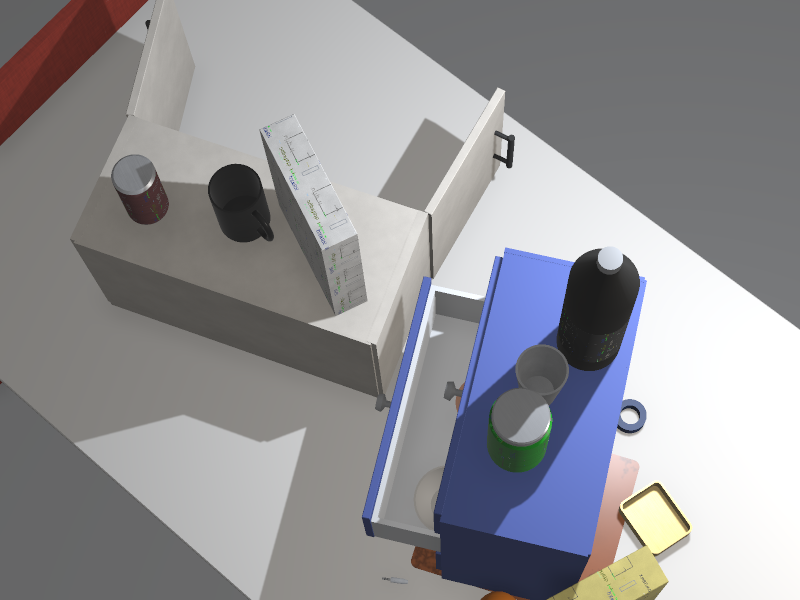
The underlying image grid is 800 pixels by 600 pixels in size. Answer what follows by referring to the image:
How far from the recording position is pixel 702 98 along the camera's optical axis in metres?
3.544

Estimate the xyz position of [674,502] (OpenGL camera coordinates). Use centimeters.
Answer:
(43.9, -32.4, -244.8)

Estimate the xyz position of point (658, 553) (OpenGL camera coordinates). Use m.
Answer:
(0.410, -0.402, -2.425)

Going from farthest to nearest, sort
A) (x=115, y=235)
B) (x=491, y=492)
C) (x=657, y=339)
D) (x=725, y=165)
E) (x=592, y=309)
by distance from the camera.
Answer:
1. (x=725, y=165)
2. (x=657, y=339)
3. (x=115, y=235)
4. (x=491, y=492)
5. (x=592, y=309)

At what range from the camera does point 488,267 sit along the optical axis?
2626 millimetres

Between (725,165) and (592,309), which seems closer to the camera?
(592,309)

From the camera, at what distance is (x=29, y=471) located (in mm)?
3292

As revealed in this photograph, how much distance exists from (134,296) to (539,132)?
1317mm

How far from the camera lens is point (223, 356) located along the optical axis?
2587 millimetres

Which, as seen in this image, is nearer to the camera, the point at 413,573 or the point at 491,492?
the point at 491,492

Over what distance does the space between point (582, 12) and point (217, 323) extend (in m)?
1.536

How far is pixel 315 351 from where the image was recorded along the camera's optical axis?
7.971ft

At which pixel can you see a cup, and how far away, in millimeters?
(542,370), 2071 millimeters

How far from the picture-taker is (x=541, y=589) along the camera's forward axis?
231.9 cm

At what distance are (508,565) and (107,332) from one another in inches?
32.95

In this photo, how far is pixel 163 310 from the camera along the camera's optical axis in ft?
8.322

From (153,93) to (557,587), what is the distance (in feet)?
3.384

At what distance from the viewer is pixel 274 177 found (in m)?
2.227
